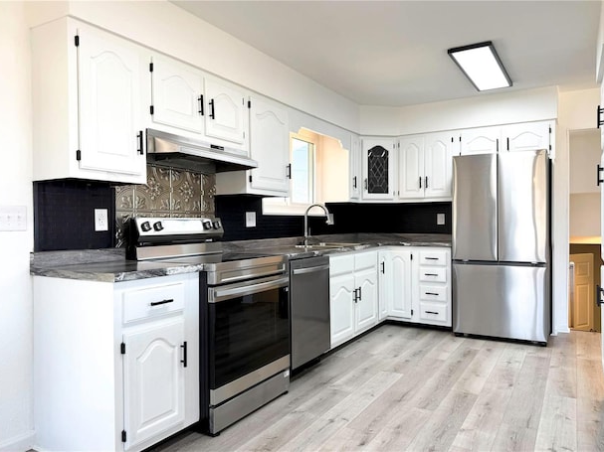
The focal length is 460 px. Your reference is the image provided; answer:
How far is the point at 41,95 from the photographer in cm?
219

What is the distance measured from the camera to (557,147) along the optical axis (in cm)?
442

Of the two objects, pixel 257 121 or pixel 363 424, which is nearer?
pixel 363 424

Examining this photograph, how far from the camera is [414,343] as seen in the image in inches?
159

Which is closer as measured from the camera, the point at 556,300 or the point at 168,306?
the point at 168,306

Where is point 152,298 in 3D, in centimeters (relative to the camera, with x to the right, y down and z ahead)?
(-66, 32, 206)

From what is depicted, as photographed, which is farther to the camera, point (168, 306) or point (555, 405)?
point (555, 405)

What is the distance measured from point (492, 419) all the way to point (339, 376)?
1.04 m

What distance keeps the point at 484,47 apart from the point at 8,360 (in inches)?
133

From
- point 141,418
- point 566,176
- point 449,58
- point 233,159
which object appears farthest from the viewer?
point 566,176

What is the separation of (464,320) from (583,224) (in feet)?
9.49

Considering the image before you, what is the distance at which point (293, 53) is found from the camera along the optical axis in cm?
336

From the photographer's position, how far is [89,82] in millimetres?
2177

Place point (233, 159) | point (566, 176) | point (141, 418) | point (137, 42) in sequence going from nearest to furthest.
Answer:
point (141, 418) → point (137, 42) → point (233, 159) → point (566, 176)

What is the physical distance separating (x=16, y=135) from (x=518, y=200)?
3.68 meters

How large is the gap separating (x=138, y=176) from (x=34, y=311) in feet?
2.69

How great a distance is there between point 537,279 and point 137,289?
334cm

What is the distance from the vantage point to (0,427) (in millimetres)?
2087

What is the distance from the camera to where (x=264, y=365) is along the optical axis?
8.73 feet

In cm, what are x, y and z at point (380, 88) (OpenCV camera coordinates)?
(72, -126, 425)

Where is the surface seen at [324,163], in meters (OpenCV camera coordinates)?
(0.24, -0.65, 4.78)

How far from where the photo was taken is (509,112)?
14.3ft

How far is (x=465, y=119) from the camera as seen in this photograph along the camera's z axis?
4577mm
